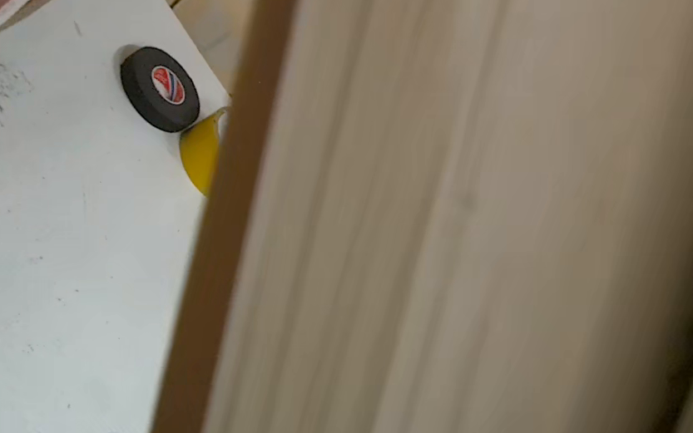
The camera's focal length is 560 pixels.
What's the distance between the surface at (22, 321) and the surface at (3, 298)?
About 1.8 centimetres apart.
What distance separates the surface at (7, 215) from the surface at (48, 302)?
That's roughly 6.5 centimetres.
Check: the surface at (131, 112) nearer than 100 centimetres to camera?
Yes.
I'd like the distance from the camera to the surface at (7, 215).
I'd say 43.5 centimetres.
At what distance from the camera does the surface at (51, 284) appear?
It's 44.4 centimetres away.
Please tell me the depth of the surface at (119, 396) as seen from the camera.
45.5 centimetres.
is the surface at (22, 321) closer than 90 centimetres to the camera
Yes.
